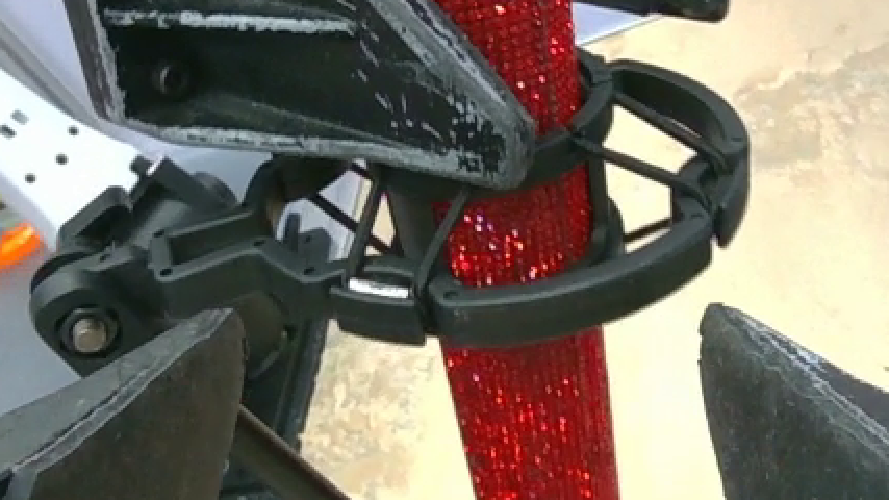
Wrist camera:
Input: distance gripper fingertips→the glittery red microphone at x=538, y=442?
Output: 7.4 cm
